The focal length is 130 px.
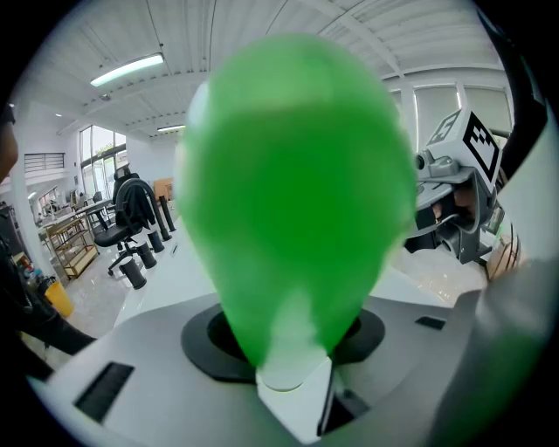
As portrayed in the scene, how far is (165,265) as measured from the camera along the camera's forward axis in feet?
1.148

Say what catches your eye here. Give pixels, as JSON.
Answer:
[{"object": "bottle", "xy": [297, 193]}]

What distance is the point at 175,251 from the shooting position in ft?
1.510
